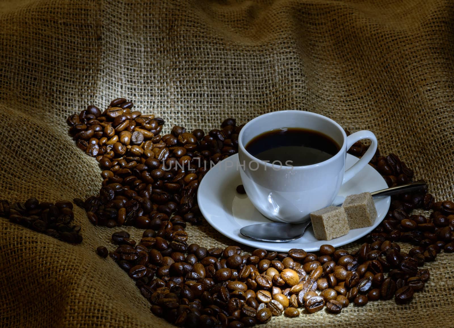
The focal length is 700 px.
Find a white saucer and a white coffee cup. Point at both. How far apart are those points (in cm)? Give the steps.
White saucer: pixel (245, 212), depth ≈ 54.6 cm
White coffee cup: pixel (298, 181), depth ≈ 49.0 cm
Difference in the image plane ≈ 4.4 cm
Depth difference = 54.6 − 49.0 = 5.6 cm
Distance = √(difference in the image plane² + depth difference²) = √(4.4² + 5.6²) = 7.1 cm
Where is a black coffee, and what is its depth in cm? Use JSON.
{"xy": [292, 147], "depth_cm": 53.1}
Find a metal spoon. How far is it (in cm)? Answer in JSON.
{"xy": [301, 229], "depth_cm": 51.7}
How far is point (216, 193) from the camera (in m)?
0.56
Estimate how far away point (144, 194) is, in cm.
56.9
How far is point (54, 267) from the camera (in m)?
0.46
